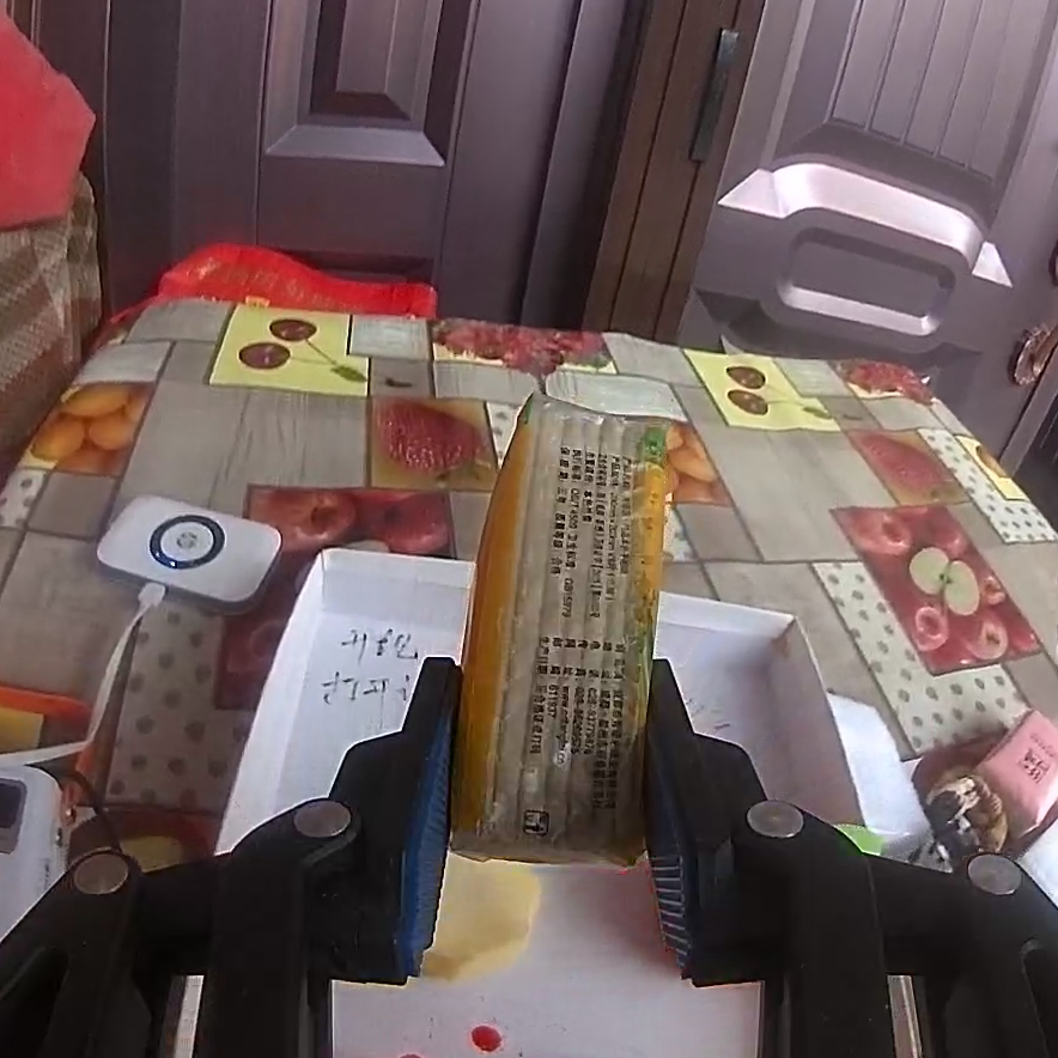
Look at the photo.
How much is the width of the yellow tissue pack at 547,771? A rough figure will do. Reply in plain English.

I'd put it at 3 cm.

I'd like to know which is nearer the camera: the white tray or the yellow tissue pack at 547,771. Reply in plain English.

The yellow tissue pack is closest.

